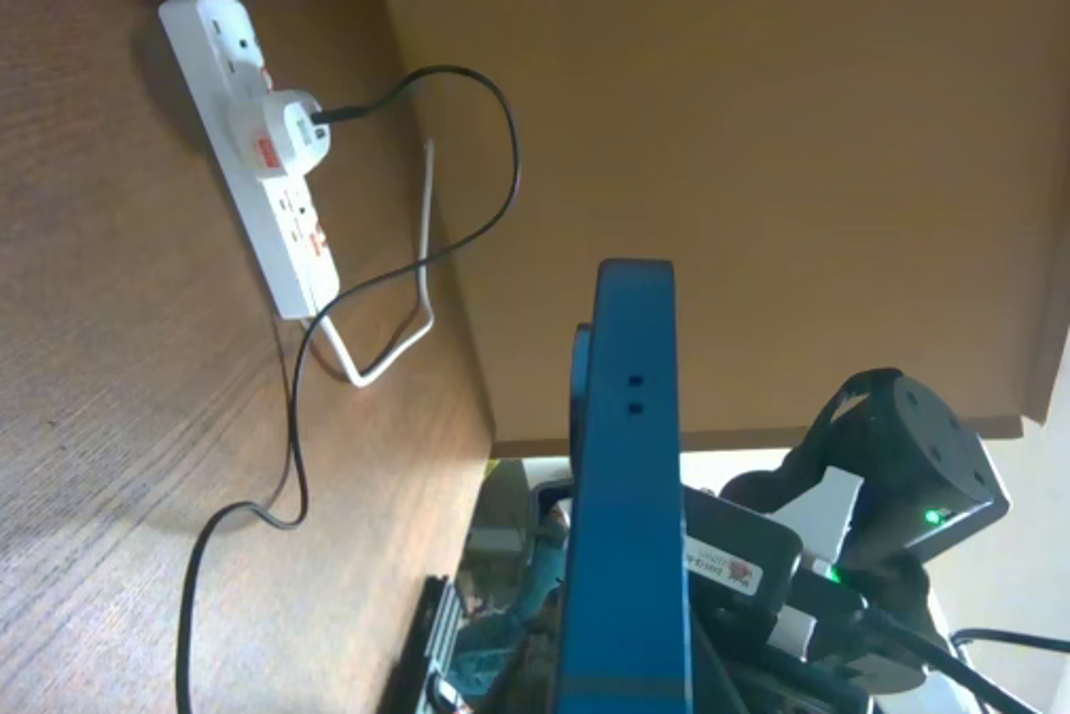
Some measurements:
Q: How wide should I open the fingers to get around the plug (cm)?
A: Approximately 5.1 centimeters
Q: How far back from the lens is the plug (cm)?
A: Approximately 41.8 centimeters
